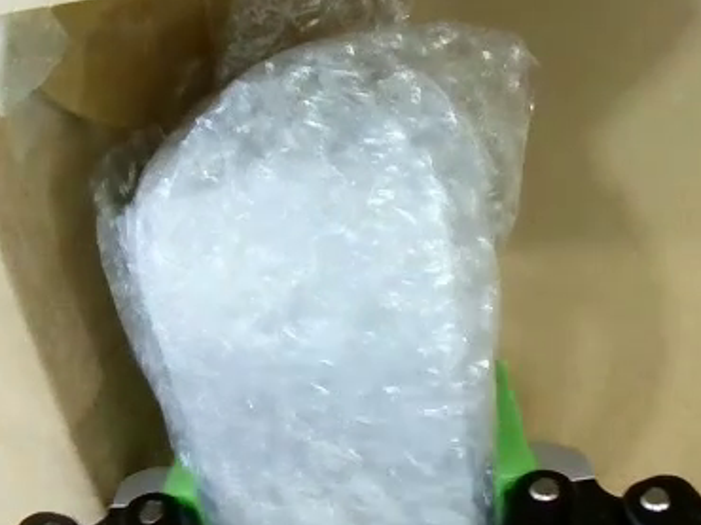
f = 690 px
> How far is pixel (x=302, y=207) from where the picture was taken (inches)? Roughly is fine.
3 in
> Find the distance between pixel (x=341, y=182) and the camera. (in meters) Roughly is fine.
0.09 m
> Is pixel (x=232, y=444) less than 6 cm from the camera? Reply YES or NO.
NO
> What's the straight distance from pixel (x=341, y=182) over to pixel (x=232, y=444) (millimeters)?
45 mm
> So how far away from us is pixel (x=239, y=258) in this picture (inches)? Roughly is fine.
4 in
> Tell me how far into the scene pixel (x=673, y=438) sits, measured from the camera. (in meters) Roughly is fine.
0.20 m
